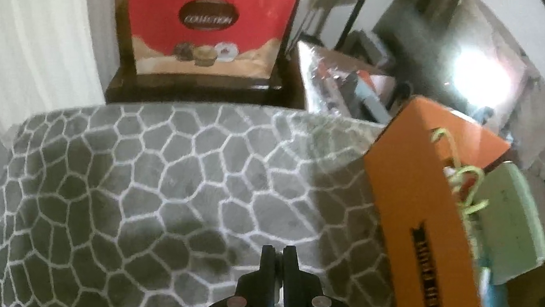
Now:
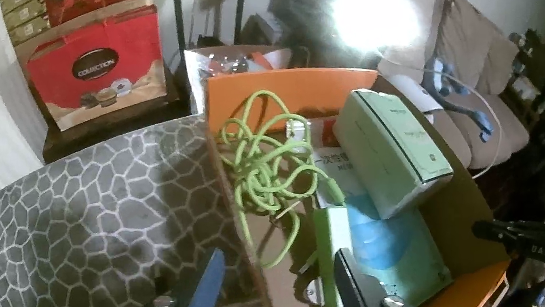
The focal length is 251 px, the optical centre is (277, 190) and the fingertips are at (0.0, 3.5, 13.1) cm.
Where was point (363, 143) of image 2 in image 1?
[503, 212]
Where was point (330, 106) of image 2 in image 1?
[468, 161]
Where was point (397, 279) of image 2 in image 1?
out of view
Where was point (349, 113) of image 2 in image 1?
[496, 179]
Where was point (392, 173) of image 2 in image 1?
[521, 248]
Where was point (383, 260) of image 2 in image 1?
out of view
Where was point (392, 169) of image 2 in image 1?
[523, 244]
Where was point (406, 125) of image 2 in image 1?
[533, 208]
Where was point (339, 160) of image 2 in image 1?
[473, 219]
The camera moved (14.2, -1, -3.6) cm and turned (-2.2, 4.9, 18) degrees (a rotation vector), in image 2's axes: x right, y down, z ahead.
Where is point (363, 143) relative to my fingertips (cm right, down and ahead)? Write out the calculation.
In image 1: (503, 212)
Lens distortion: too large to triangulate
Depth by eye ≈ 25.4 cm
Right of the camera ≈ 9.2 cm
Down from the camera ≈ -5.0 cm
Offset = (right, down, depth) - fingertips = (9.2, -5.0, 25.4) - (0.0, 3.5, 13.1) = (9.2, -8.5, 12.3) cm
Between the fingers? no
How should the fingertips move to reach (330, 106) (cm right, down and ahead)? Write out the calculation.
In image 1: (468, 161)
Lens distortion: too large to triangulate
Depth by eye ≈ 32.0 cm
Right of the camera ≈ 7.1 cm
Down from the camera ≈ -11.3 cm
Offset = (right, down, depth) - fingertips = (7.1, -11.3, 32.0) - (0.0, 3.5, 13.1) = (7.1, -14.8, 18.9) cm
Between the fingers? no
